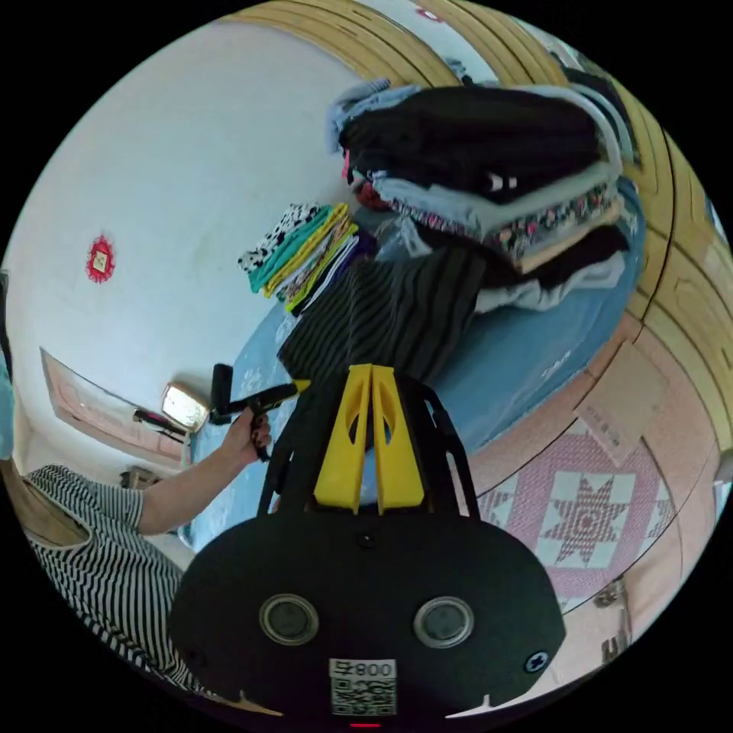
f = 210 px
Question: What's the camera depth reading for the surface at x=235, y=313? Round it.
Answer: about 79cm

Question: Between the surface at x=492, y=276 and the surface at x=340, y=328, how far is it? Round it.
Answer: about 23cm

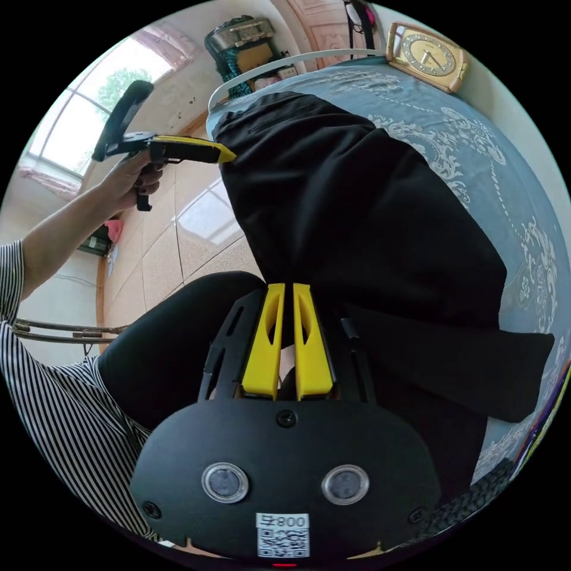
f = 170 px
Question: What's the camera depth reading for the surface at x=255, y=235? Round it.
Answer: about 22cm

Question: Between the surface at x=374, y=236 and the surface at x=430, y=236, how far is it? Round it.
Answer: about 6cm

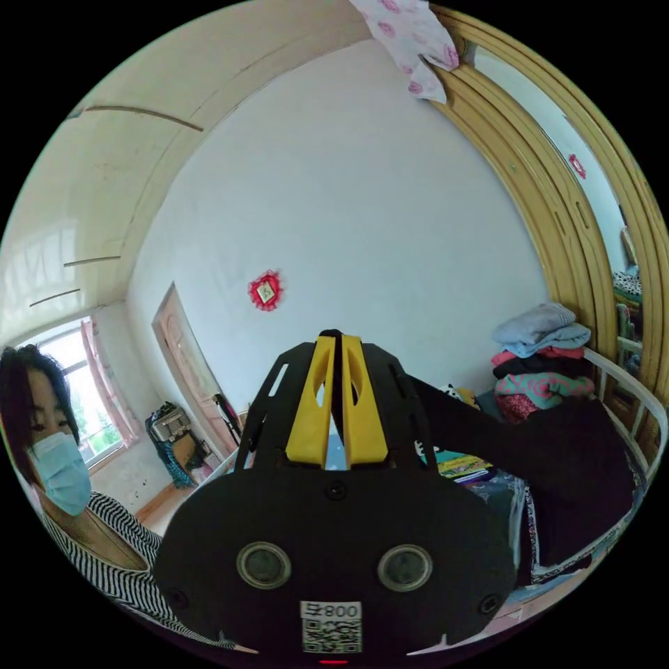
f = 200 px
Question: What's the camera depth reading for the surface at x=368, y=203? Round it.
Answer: about 88cm

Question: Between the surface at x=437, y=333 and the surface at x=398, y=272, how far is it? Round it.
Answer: about 38cm

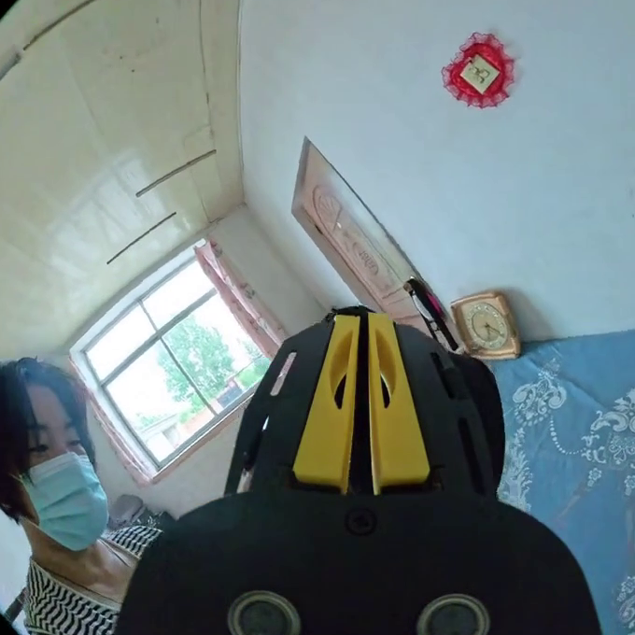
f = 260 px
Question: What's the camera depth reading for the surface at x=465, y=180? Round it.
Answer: about 85cm

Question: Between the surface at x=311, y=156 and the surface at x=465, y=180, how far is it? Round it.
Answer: about 125cm

